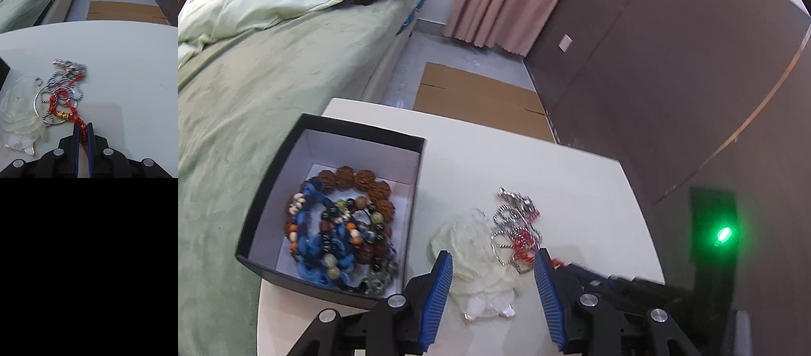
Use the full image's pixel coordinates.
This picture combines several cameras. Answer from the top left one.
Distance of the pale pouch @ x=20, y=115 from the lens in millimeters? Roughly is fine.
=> 146 millimetres
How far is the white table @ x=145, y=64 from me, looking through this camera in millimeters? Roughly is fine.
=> 157 millimetres
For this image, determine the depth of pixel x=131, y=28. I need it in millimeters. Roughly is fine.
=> 191 millimetres
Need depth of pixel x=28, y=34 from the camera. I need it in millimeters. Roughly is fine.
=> 219 millimetres
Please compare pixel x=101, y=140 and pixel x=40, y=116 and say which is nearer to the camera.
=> pixel x=101, y=140
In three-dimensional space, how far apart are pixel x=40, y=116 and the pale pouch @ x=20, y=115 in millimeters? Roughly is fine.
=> 30 millimetres
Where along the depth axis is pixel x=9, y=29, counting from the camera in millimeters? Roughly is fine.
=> 309 millimetres
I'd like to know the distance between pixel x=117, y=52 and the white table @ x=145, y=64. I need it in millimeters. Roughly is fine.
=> 41 millimetres
